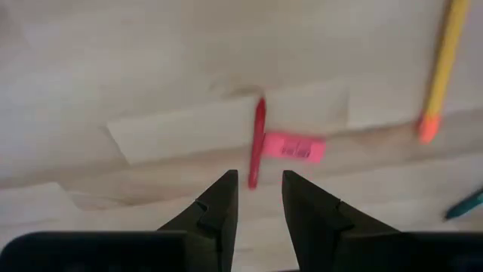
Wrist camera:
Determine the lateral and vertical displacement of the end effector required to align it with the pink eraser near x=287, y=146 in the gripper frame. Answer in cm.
right: 2.9 cm, down: 2.1 cm

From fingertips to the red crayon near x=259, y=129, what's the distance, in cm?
8.5 cm

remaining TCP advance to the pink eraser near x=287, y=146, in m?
0.088 m

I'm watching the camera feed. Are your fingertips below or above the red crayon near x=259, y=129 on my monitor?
below

